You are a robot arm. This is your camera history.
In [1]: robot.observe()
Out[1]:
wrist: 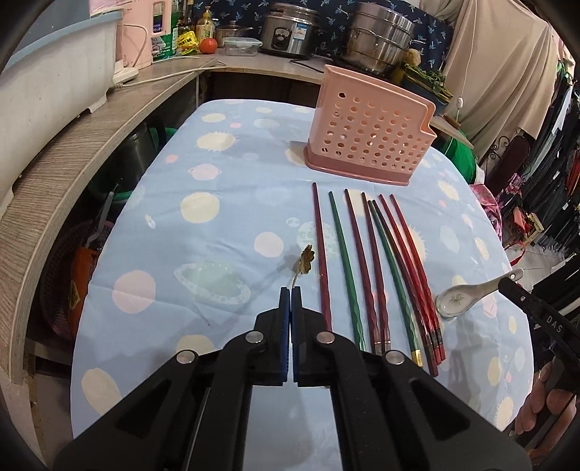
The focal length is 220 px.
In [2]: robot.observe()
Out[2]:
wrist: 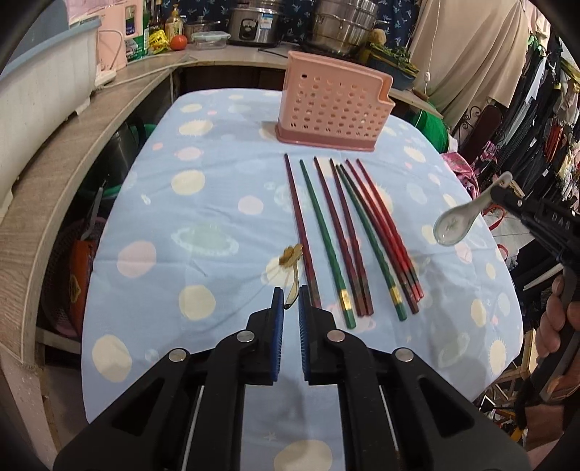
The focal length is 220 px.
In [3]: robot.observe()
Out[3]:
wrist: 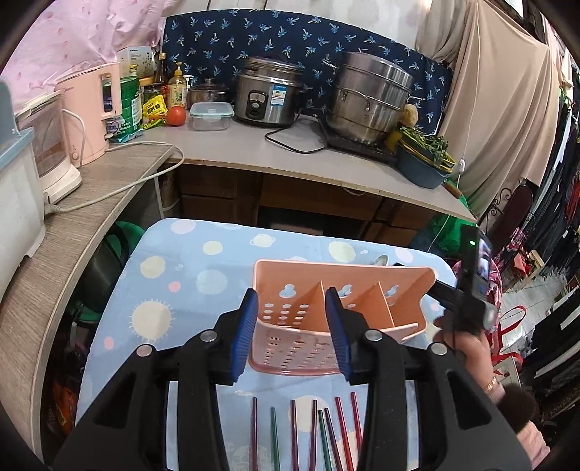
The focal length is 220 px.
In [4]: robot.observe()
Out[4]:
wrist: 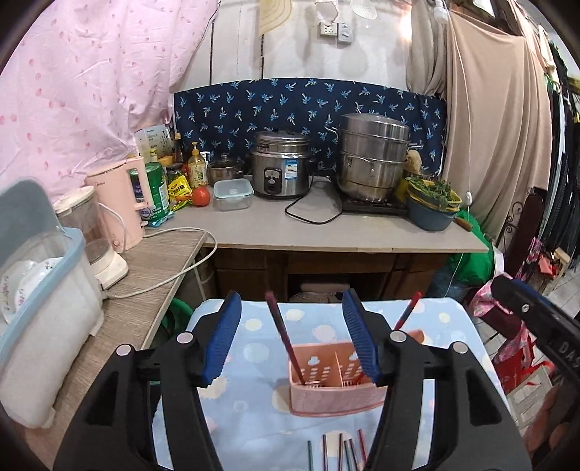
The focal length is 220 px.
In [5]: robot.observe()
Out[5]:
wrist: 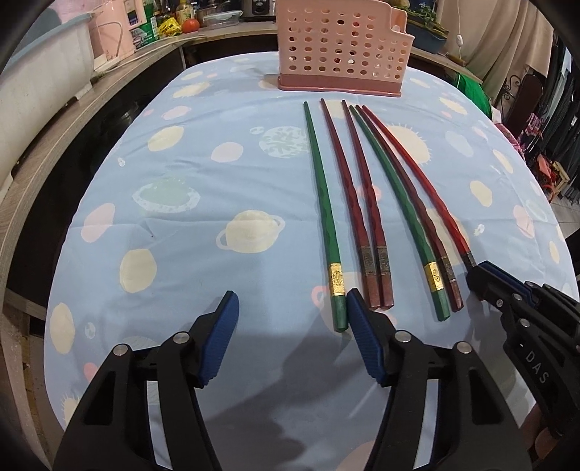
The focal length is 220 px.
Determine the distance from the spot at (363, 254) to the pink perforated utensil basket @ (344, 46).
Around 253 mm, point to point.
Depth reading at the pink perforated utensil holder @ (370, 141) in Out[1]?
Somewhere near 274 mm.
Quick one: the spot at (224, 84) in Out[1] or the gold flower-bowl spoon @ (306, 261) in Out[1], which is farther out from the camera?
The spot at (224, 84) in Out[1] lies farther out.
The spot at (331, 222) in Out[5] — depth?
Close to 146 mm.
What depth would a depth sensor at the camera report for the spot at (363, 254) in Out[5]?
Estimated at 133 mm.
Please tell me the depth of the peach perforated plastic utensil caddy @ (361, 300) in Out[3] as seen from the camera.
Estimated at 227 mm.
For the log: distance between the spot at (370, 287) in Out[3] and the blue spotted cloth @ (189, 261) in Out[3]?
Approximately 269 mm.
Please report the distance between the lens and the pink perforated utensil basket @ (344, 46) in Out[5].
Approximately 195 mm.
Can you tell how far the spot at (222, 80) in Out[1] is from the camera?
It's about 623 mm away.
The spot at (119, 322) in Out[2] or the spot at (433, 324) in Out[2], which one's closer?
Pretty sure it's the spot at (119, 322) in Out[2].
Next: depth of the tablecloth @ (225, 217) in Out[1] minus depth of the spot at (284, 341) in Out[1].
Roughly 152 mm farther from the camera.
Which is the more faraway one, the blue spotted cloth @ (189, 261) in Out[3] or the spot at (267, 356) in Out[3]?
the blue spotted cloth @ (189, 261) in Out[3]
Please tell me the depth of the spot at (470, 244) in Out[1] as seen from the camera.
Its depth is about 288 mm.
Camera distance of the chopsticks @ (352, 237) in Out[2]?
Roughly 253 mm from the viewpoint.
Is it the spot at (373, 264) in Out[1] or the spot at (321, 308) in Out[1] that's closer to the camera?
The nearer one is the spot at (321, 308) in Out[1].
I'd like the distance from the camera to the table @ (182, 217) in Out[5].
Roughly 151 mm from the viewpoint.
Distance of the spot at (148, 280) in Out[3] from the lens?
The depth is 284 mm.
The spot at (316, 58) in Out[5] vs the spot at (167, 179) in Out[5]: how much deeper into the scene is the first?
Around 42 mm, I think.
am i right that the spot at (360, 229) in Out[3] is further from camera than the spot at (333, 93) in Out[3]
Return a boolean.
True
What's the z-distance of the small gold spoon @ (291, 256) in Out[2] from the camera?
It's about 227 mm away.
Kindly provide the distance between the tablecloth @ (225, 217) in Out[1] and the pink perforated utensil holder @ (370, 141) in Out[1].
My estimate is 215 mm.
